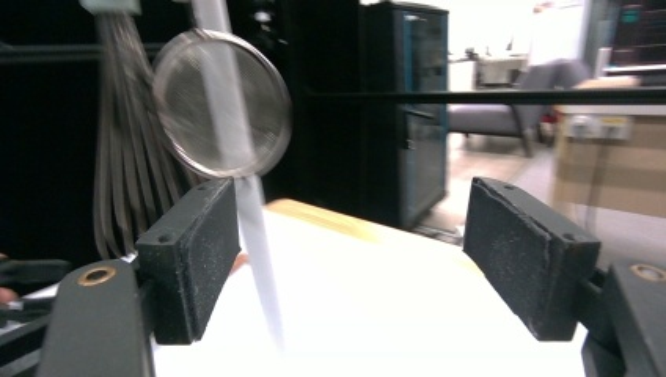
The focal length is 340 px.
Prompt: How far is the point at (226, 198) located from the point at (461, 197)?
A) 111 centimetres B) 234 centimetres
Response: B

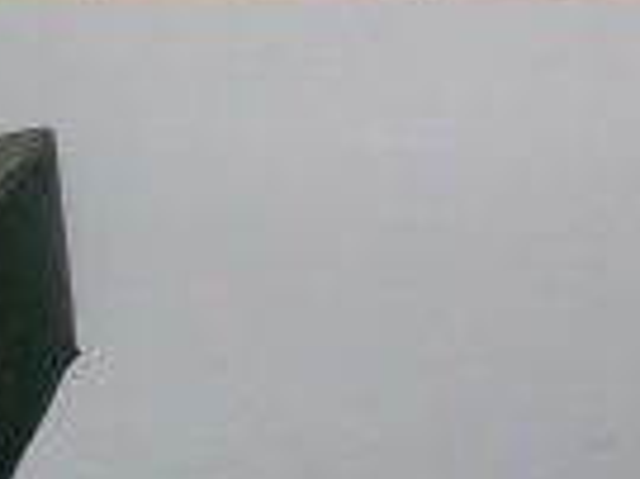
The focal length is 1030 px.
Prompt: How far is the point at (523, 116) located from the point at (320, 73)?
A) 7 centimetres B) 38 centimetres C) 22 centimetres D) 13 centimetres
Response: A

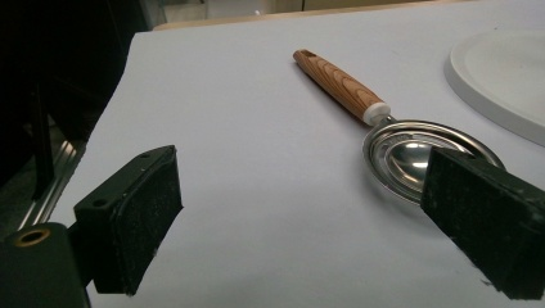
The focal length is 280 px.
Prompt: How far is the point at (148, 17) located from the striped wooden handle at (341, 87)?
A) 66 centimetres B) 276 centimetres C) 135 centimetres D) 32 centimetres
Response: C

